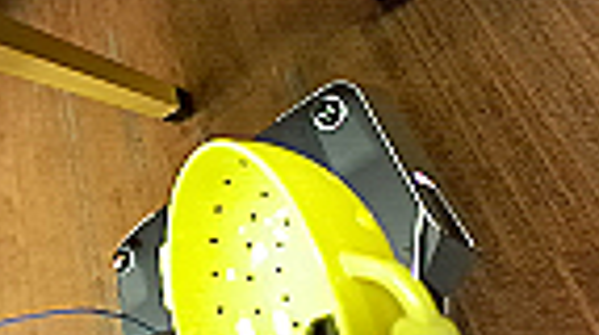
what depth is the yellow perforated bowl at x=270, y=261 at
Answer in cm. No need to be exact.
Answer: 20 cm or so.
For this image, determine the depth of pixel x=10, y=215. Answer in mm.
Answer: Around 1745 mm.
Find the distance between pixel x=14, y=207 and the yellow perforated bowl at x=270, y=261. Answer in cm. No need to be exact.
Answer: The distance is about 197 cm.
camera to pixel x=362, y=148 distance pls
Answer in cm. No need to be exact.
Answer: Its depth is about 52 cm.
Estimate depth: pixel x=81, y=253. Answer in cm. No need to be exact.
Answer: 141 cm.
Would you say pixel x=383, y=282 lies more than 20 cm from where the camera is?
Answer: no
